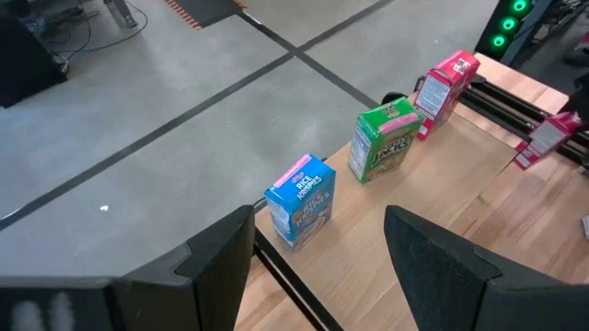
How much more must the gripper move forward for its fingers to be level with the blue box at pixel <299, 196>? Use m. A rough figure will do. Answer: 0.19 m.
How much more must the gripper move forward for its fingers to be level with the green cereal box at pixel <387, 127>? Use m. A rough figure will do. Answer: 0.26 m.
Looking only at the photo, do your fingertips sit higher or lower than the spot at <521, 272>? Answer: Higher.
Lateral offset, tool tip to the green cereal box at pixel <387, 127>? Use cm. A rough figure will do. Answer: 10 cm to the right.
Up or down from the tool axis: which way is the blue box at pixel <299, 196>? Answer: Down.
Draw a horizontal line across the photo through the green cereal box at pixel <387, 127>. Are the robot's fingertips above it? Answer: No.
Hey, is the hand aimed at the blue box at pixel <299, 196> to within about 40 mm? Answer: No.
